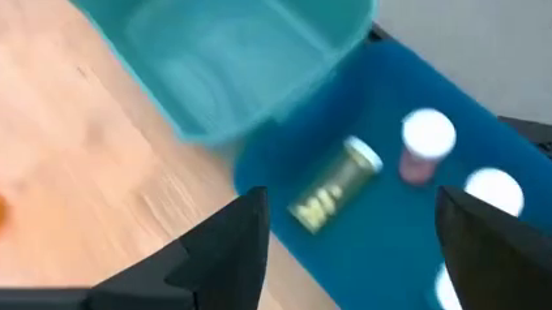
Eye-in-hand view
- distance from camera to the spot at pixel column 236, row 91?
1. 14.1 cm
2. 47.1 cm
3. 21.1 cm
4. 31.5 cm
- 4
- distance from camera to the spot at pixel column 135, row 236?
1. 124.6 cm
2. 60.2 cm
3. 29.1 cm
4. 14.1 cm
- 3
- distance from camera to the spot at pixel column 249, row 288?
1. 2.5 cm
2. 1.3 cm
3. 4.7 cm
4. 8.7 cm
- 4
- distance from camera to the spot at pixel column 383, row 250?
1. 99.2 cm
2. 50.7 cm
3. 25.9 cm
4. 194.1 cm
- 3
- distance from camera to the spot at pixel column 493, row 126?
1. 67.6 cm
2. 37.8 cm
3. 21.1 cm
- 3
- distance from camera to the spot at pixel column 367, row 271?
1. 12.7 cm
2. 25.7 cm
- 2
